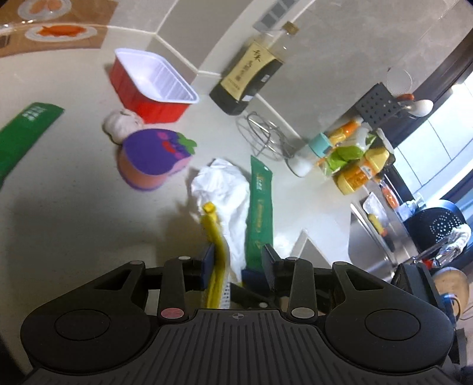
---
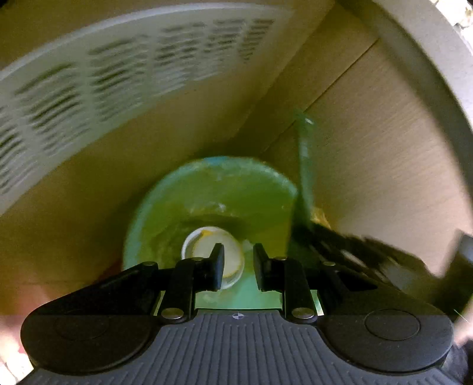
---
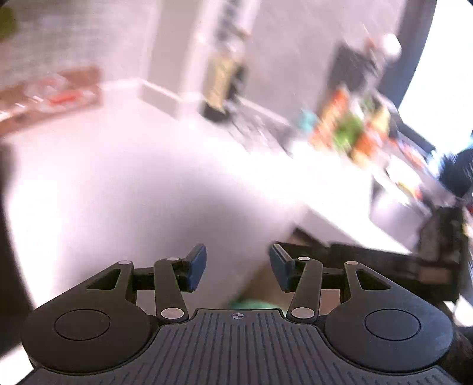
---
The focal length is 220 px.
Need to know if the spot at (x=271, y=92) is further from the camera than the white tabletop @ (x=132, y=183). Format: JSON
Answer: {"answer": true}
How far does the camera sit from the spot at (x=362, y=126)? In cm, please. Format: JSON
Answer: {"answer_cm": 58.9}
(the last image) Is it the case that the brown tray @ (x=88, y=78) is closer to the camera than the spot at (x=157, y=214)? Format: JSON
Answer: {"answer": false}
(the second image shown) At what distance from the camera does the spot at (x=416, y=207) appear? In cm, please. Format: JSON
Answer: {"answer_cm": 28.0}
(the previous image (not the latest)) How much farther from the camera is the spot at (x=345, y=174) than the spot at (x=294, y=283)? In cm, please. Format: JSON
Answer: {"answer_cm": 25.7}
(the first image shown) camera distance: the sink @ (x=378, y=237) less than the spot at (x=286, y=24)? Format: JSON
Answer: {"answer": false}
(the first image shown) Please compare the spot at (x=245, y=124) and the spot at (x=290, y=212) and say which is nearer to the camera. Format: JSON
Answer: {"answer": "spot at (x=290, y=212)"}
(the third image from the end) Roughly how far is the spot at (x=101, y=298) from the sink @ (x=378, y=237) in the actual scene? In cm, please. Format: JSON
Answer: {"answer_cm": 96.5}
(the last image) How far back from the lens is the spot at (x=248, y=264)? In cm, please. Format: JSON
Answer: {"answer_cm": 27.4}
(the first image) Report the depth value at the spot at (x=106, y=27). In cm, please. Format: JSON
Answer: {"answer_cm": 30.5}
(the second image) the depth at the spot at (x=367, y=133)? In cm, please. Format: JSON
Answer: {"answer_cm": 27.3}
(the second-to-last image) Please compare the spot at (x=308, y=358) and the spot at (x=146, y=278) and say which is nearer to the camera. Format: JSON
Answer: {"answer": "spot at (x=308, y=358)"}
